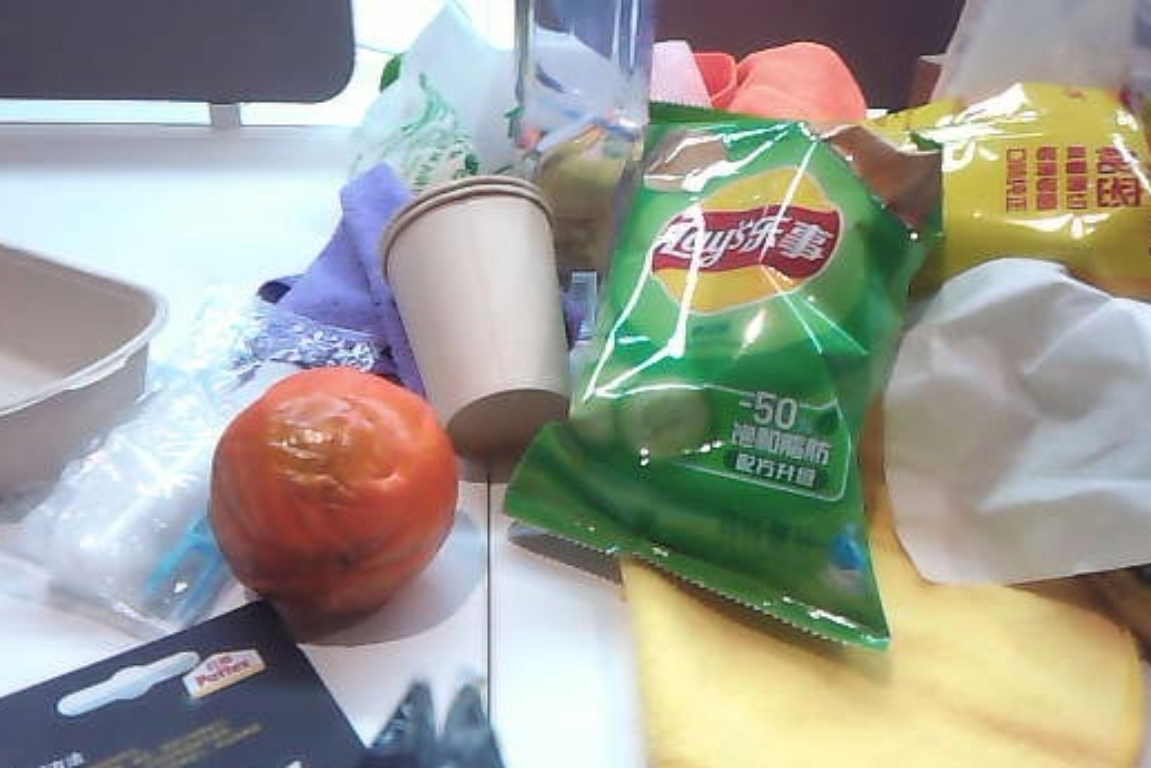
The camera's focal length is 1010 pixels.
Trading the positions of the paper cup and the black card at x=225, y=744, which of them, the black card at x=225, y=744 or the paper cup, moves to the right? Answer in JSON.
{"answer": "the black card"}
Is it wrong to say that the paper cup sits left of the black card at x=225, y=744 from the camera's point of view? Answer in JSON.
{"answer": "yes"}
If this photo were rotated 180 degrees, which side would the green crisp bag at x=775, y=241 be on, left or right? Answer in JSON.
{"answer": "left"}
